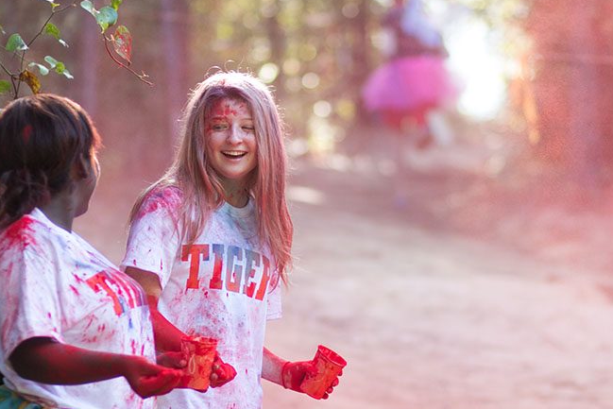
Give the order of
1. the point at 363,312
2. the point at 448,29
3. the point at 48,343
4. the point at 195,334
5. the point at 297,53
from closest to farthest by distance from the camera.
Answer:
the point at 48,343 < the point at 195,334 < the point at 363,312 < the point at 448,29 < the point at 297,53

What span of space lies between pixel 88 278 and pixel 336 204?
2195 centimetres

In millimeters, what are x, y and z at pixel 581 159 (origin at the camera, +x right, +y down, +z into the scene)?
(2972, -490, 22925)

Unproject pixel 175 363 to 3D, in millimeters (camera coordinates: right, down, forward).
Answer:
(-252, 305, 4067)

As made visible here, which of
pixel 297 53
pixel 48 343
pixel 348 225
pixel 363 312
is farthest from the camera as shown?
pixel 297 53

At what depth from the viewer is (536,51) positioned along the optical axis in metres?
22.6

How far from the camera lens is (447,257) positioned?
2045 centimetres

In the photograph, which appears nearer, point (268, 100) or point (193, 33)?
point (268, 100)

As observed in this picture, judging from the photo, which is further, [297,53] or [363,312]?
[297,53]

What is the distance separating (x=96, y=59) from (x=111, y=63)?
97cm

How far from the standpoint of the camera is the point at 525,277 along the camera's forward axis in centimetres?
1897

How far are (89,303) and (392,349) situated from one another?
10.2 m

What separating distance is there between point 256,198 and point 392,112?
787 inches

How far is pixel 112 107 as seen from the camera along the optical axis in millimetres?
22659

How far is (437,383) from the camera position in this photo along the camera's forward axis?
12.6 meters

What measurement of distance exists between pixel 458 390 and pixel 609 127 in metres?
11.2

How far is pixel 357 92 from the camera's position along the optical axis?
31.9 meters

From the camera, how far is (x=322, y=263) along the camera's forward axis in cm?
1906

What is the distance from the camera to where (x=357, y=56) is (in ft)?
104

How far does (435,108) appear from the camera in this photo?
25014 millimetres

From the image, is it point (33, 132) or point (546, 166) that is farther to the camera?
point (546, 166)

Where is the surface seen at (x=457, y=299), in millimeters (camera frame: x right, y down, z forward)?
(1195, 754, 16756)

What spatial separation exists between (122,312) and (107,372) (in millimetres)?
389
